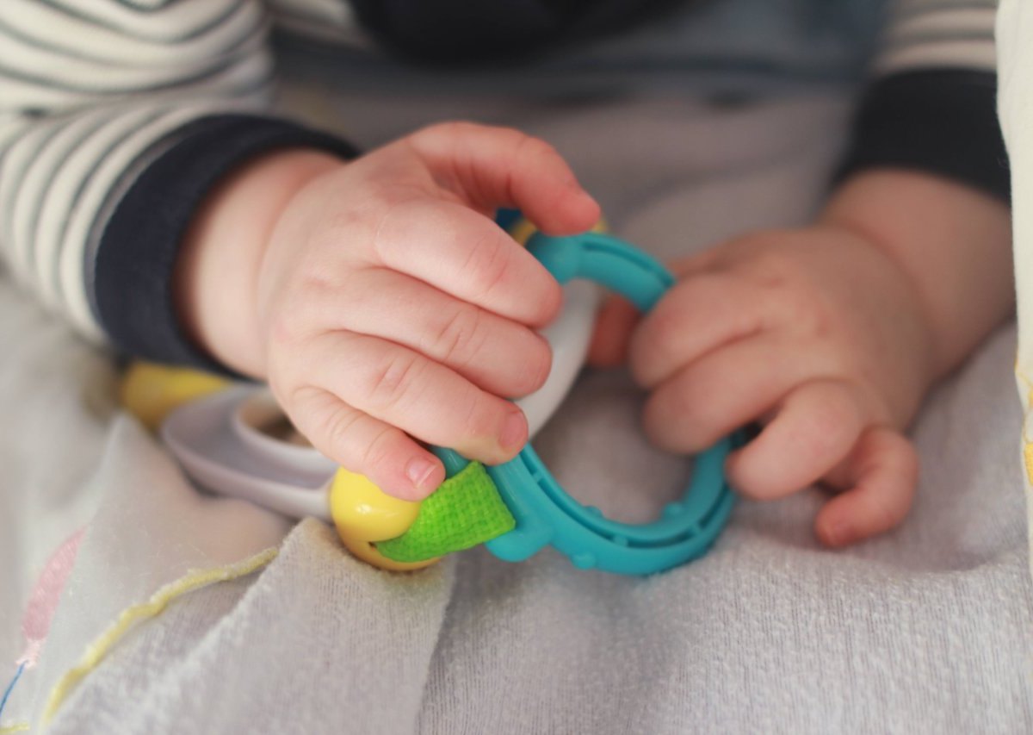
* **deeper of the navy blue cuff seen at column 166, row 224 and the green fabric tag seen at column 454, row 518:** The navy blue cuff.
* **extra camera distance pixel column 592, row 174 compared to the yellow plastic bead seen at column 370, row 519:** 15.7 centimeters.
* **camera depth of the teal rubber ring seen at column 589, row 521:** 25.2 centimeters.
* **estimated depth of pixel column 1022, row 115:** 24.2 centimeters.
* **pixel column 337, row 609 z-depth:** 23.4 centimeters.
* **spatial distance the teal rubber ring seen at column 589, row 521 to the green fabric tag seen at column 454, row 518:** 2.8 centimeters.
